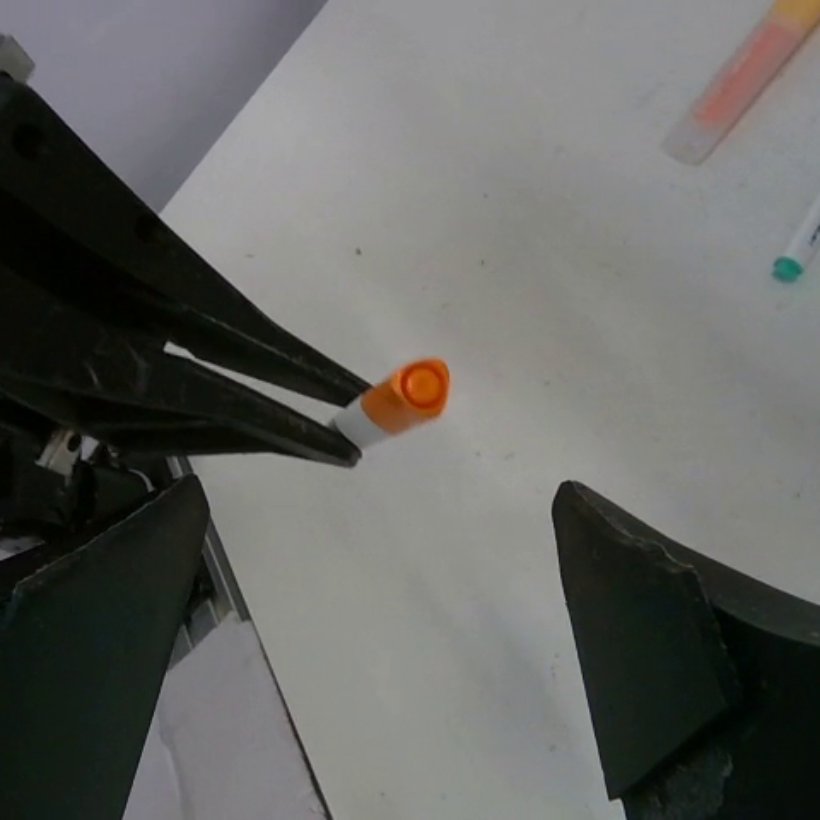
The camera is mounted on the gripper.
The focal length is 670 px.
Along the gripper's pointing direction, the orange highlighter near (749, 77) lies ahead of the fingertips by 26.3 cm.
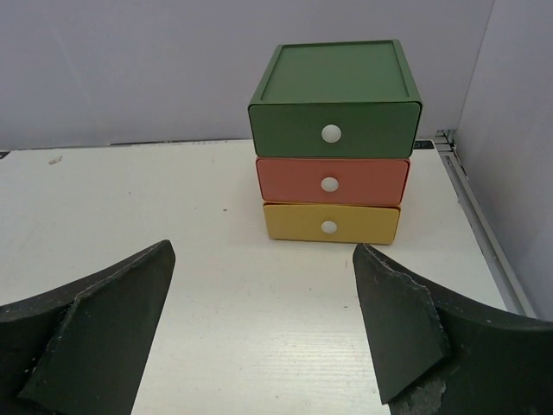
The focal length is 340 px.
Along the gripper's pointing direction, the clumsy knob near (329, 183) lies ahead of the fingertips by 21.3 cm.
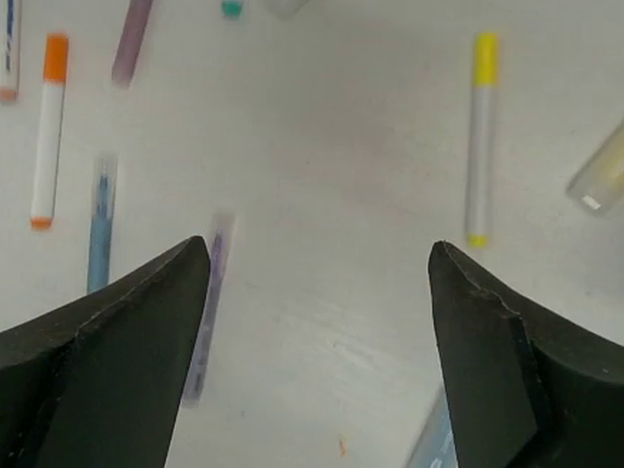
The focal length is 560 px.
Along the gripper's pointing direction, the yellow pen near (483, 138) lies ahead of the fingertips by 14.7 cm.
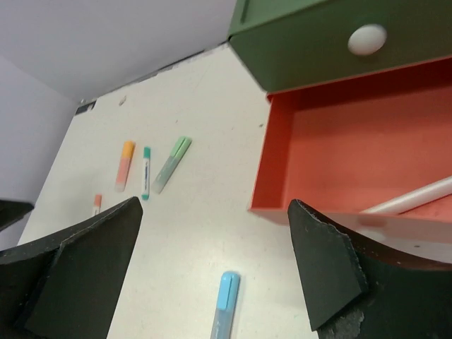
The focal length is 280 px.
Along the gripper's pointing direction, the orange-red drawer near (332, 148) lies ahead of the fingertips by 11.6 cm.
